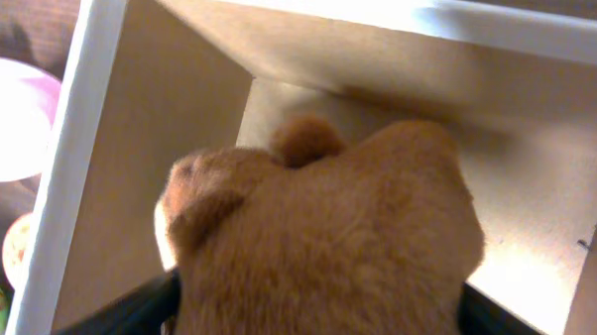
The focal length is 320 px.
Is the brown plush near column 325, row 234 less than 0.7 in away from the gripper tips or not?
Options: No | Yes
No

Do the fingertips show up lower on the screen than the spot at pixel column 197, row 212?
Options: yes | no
yes

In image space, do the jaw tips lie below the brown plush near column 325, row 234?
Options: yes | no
yes

